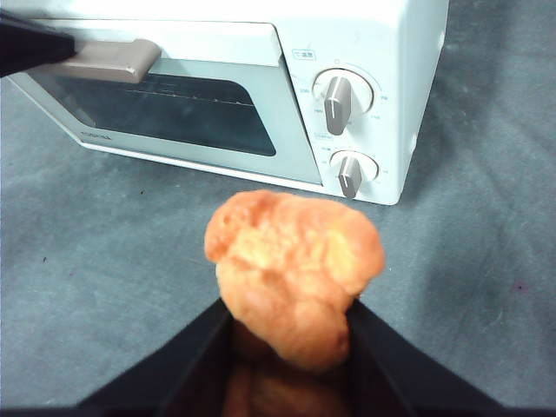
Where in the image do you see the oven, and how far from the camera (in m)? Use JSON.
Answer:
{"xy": [287, 148], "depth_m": 0.311}

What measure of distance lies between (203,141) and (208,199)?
7.3 centimetres

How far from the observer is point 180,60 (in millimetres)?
260

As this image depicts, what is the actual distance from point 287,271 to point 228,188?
0.322 m

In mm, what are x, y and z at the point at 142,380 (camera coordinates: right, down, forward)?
(-27, 32, 74)

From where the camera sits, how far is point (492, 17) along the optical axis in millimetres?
443

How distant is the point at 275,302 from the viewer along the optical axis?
0.303ft

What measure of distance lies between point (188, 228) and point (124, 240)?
0.235 ft

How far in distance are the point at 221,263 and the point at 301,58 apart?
15.4 cm

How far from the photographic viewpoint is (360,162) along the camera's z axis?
0.935 ft

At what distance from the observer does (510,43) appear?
1.369 feet

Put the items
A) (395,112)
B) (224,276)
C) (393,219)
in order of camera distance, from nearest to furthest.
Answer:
1. (224,276)
2. (395,112)
3. (393,219)

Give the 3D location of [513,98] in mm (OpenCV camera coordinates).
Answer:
(222, -106, 382)

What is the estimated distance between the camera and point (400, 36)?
189 mm

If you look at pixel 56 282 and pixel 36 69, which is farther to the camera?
pixel 56 282

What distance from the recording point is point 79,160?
1.606ft

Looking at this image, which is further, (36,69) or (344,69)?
(36,69)

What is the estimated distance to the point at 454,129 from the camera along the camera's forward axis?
0.381m

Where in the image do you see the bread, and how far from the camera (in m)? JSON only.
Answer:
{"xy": [292, 270], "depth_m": 0.098}
